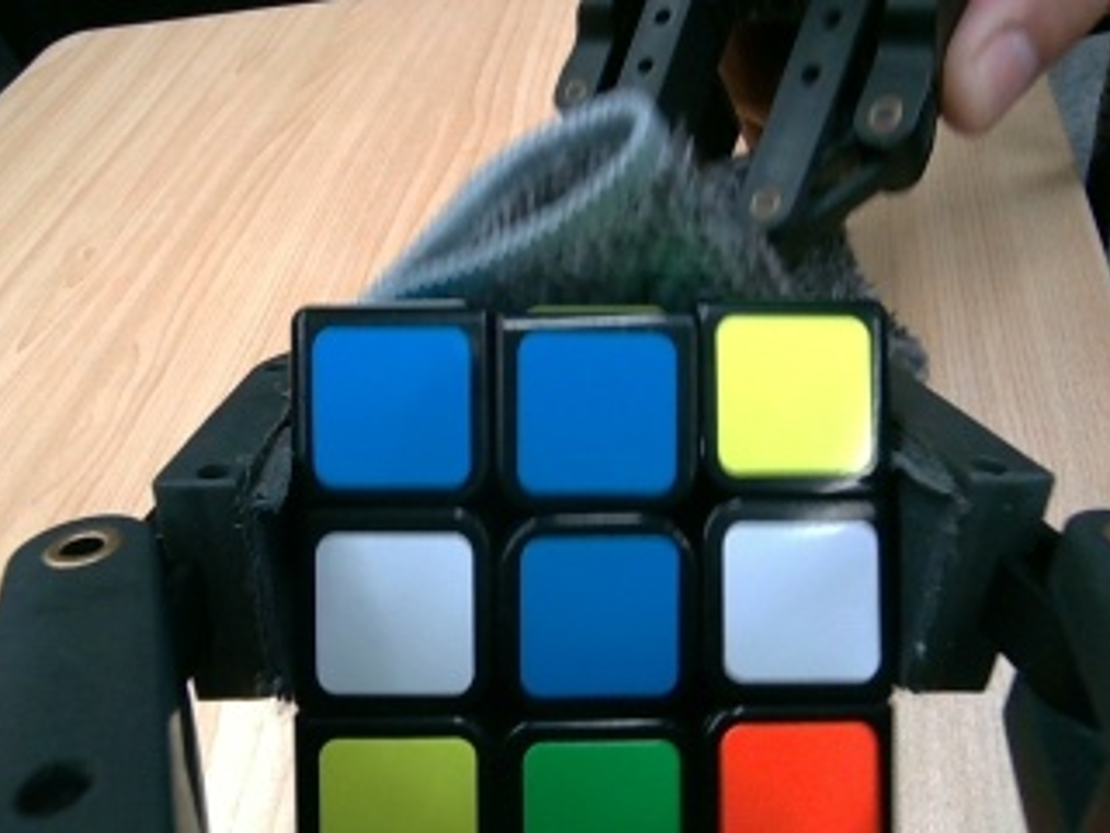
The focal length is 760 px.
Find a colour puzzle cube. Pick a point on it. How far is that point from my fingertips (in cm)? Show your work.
Where the fingertips would meet: at (550, 384), depth ~ 10.8 cm
Colour puzzle cube: at (594, 616), depth ~ 7.8 cm
Forward = object depth - fingertip depth = 7.8 - 10.8 = -3.0 cm
Right of the fingertips ~ 0.3 cm
Down from the fingertips ~ 2.5 cm
Total distance = sqrt(forward**2 + right**2 + down**2) = sqrt((-3.0)**2 + 0.3**2 + 2.5**2) = 3.9 cm
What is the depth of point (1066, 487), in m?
0.200
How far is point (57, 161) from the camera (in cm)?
43.0
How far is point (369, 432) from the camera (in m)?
0.078
